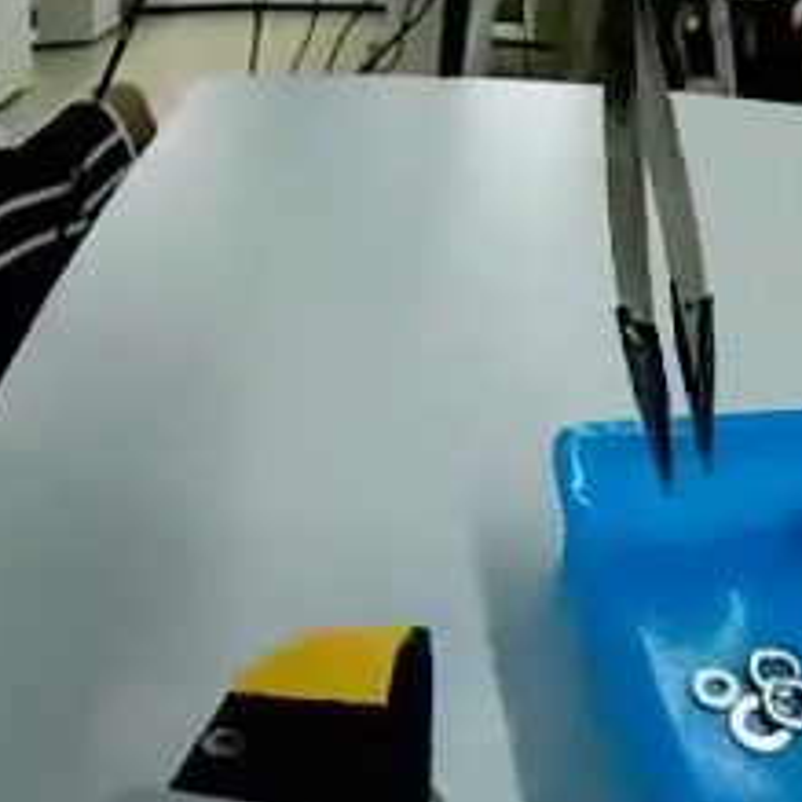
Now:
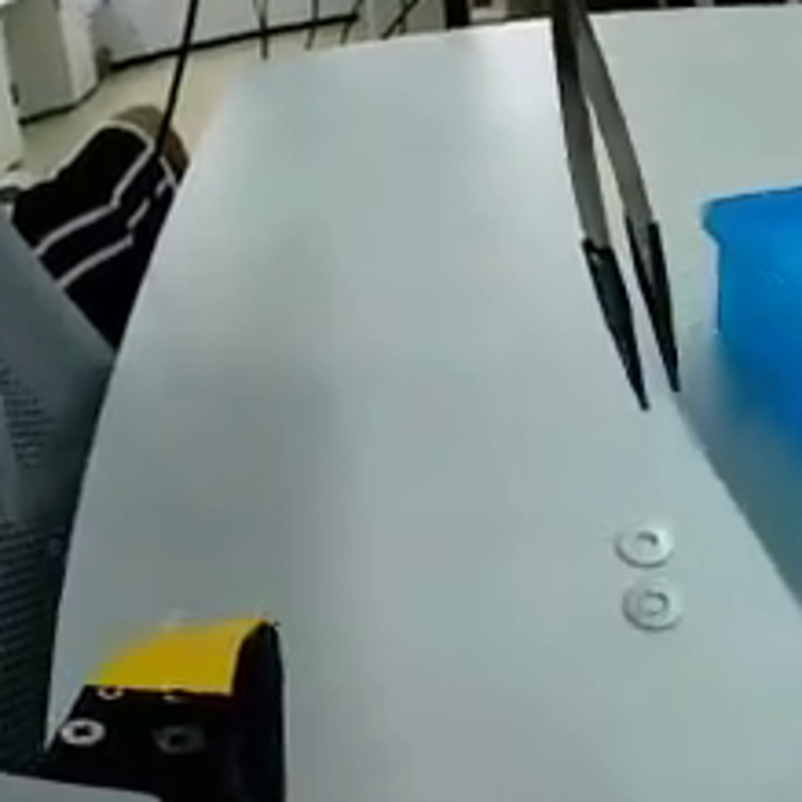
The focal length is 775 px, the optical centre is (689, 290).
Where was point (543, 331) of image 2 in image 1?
[376, 510]
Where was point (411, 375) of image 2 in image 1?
[230, 534]
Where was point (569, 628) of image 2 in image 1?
out of view
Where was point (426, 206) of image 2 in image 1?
[312, 311]
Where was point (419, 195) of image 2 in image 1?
[310, 294]
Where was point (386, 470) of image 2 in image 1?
[177, 646]
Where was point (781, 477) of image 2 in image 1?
[572, 758]
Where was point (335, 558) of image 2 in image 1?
[112, 731]
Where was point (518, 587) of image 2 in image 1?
out of view
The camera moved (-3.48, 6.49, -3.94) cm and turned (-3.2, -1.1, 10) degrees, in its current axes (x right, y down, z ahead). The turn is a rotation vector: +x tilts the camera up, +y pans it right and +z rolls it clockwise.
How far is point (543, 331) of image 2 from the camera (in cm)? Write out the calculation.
Match in image 1: (376, 510)
Lens distortion: too large to triangulate
Depth ≈ 29.4 cm
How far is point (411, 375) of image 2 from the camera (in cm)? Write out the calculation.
Match in image 1: (230, 534)
Lens distortion: too large to triangulate
Depth ≈ 26.7 cm
